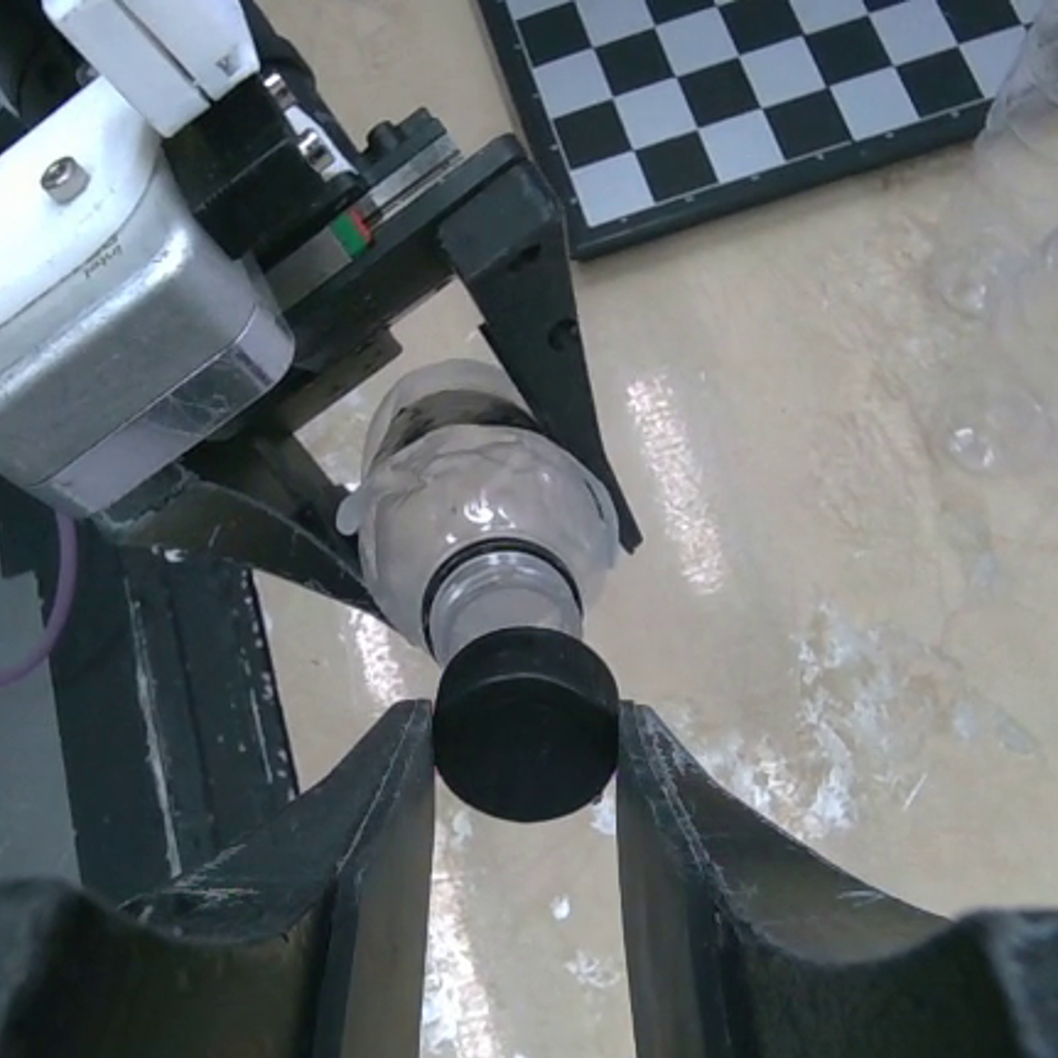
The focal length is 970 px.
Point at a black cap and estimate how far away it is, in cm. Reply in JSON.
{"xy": [526, 700], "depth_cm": 14.1}
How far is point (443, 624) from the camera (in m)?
0.182
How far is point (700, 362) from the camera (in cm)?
49.6
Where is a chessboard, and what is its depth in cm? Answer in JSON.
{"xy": [673, 116], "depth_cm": 50.8}
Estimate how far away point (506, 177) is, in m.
0.166
